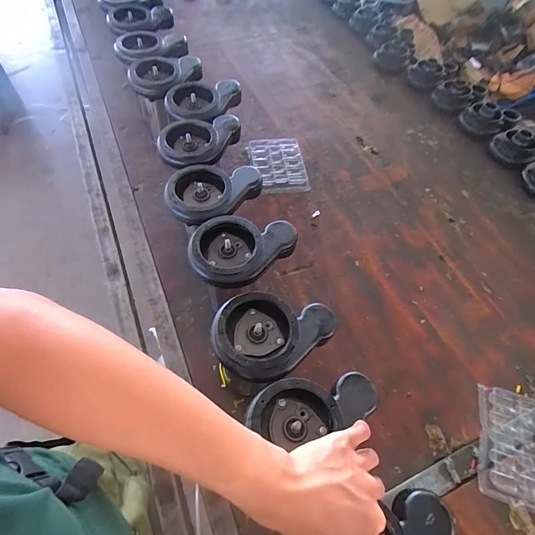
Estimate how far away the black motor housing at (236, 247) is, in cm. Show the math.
Opposite edges: (187, 250), (294, 250)
Physical span ≈ 16.9 cm
Apparent span = 294 − 187 = 107 px
Focal length ≈ 350 px
Depth = focal length × physical span / apparent span = 350 × 16.9 / 107 = 55.3 cm
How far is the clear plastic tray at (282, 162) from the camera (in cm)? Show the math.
Opposite edges: (248, 142), (310, 189)
Physical span ≈ 19.7 cm
Apparent span = √((310 − 248)² + (189 − 142)²) = 78 px
Depth = focal length × physical span / apparent span = 350 × 19.7 / 78 = 88.4 cm
